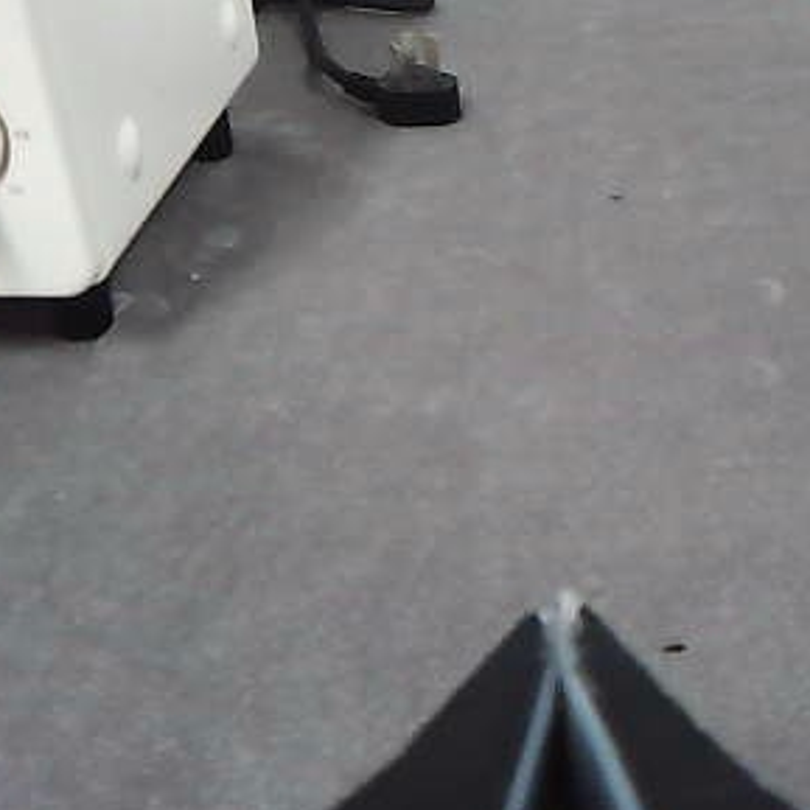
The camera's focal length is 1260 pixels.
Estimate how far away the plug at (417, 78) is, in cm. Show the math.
Physical size ≈ 3.3 cm
Endpoints: (382, 78), (455, 78)
Size in pixels = 455 − 382 = 73 px
Distance from the camera = focal length × physical size ÷ size in pixels = 1260 × 3.3 ÷ 73 = 57.0 cm
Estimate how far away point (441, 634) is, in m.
0.29
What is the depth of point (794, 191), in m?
0.49
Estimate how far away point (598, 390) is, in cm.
37.9
